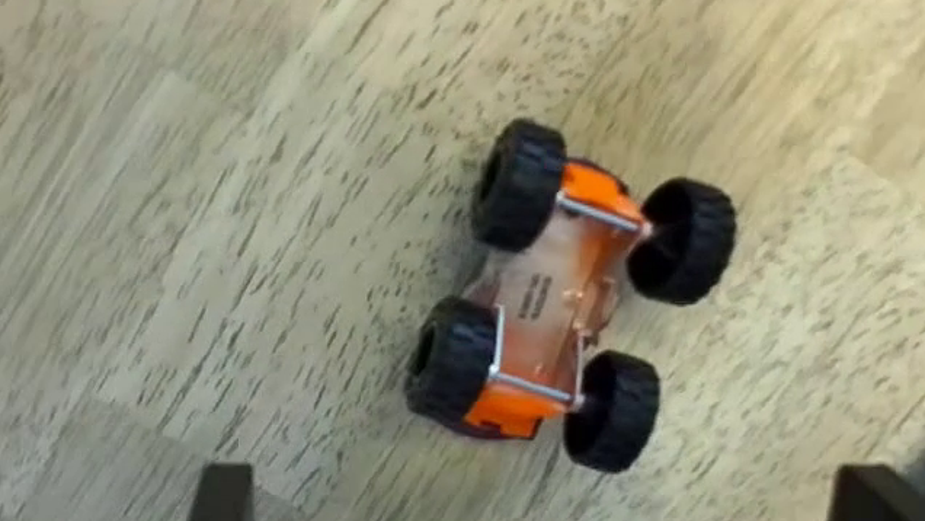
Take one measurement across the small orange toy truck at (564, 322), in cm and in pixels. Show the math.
Real span ≈ 6.8 cm
Opposite edges: (519, 439), (619, 180)
Span in the image = √((619 - 519)² + (439 - 180)²) = 278 px
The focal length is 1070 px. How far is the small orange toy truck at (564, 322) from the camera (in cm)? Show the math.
Distance from the camera = focal length · real span / span in the image = 1070 · 6.8 / 278 = 26.2 cm
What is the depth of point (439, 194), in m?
0.260
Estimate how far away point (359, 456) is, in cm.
28.4
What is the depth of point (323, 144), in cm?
25.5
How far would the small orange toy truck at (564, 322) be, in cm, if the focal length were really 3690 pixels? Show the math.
Distance from the camera = focal length · real span / span in the image = 3690 · 6.8 / 278 = 90.3 cm
